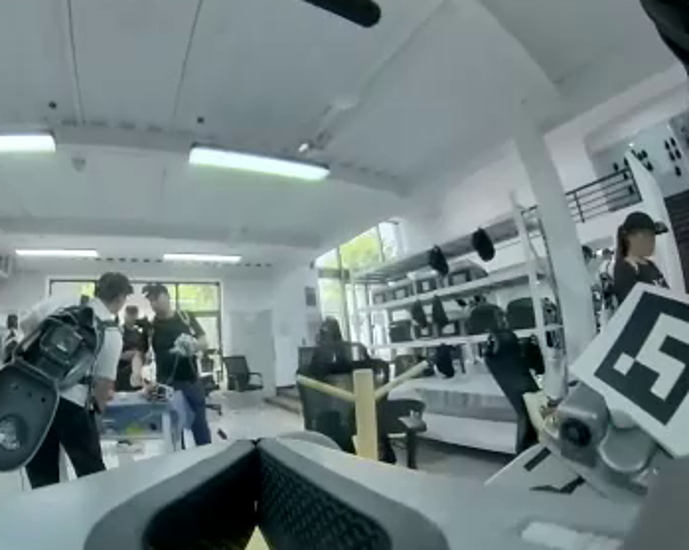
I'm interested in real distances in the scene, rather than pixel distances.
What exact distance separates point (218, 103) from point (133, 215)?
2.43 metres

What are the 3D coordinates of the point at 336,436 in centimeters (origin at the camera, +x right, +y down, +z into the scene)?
(-1.2, 89.4, 153.7)

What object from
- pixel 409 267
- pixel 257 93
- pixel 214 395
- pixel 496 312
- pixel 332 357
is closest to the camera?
pixel 332 357

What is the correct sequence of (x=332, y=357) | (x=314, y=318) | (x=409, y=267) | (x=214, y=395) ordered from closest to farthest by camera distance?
1. (x=332, y=357)
2. (x=409, y=267)
3. (x=214, y=395)
4. (x=314, y=318)

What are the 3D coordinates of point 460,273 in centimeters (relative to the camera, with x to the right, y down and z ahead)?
(114.4, -2.4, 296.7)

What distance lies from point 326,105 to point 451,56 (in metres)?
1.06

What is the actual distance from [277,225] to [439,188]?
8.112 ft

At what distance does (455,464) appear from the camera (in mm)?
2409

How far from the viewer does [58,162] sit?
2022 mm

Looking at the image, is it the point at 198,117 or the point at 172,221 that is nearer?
the point at 198,117

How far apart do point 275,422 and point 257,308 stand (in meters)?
2.50

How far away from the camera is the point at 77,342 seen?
1.00 meters

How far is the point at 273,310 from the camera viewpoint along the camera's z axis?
20.024 feet

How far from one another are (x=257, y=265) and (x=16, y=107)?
5099 millimetres

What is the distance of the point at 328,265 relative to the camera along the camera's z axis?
662.4 cm

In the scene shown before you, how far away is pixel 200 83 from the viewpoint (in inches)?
72.21

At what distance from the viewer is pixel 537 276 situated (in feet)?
7.98

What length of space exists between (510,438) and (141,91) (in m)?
4.10

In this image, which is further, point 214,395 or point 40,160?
point 214,395

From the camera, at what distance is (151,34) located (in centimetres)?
132.7

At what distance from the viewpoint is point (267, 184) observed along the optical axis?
343.9cm

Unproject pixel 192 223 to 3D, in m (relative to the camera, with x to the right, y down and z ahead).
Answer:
(-2.267, -0.816, 4.078)

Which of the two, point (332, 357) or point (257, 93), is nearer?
point (332, 357)
